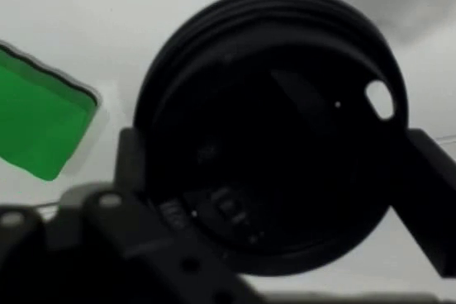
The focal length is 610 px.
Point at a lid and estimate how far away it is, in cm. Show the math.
Pixel: (276, 134)
Edge pixels: (172, 36), (383, 214)
Size in the image = sqrt((383 - 172)^2 + (214 - 36)^2) = 276 px
Actual size: about 7.7 cm
Depth = focal length * actual size / size in the image = 610 * 7.7 / 276 = 17.0 cm
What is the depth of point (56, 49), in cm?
32.3
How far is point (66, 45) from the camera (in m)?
0.321
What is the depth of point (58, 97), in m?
0.317
